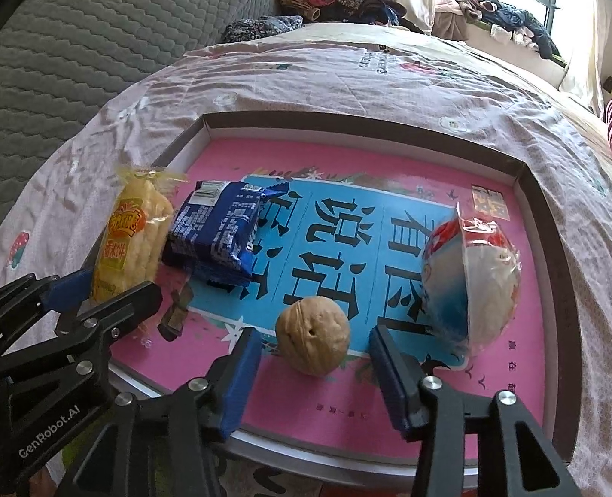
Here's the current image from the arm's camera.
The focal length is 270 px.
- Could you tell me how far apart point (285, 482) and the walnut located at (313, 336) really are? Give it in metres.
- roughly 0.077 metres
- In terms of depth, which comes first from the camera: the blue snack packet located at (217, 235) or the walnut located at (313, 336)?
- the walnut
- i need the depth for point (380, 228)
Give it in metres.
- roughly 0.163 metres
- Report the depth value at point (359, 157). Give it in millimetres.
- roughly 203 millimetres
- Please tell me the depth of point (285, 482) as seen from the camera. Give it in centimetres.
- roughly 8.8 centimetres
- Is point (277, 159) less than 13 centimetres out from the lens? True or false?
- false
